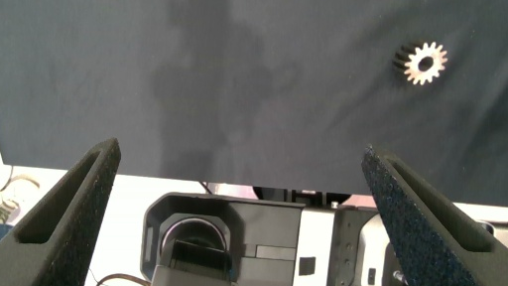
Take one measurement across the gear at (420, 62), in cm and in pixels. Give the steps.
Physical size ≈ 4.1 cm
Opposite edges: (419, 44), (422, 85)
Apparent size = sqrt((422 - 419)^2 + (85 - 44)^2) = 41 px
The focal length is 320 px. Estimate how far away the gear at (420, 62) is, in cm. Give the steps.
Depth = focal length * physical size / apparent size = 320 * 4.1 / 41 = 32.0 cm
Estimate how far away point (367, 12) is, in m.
0.321
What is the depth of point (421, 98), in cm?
36.2
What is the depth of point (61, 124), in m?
0.375
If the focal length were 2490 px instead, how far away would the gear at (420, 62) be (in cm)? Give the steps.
Depth = focal length * physical size / apparent size = 2490 * 4.1 / 41 = 249.0 cm
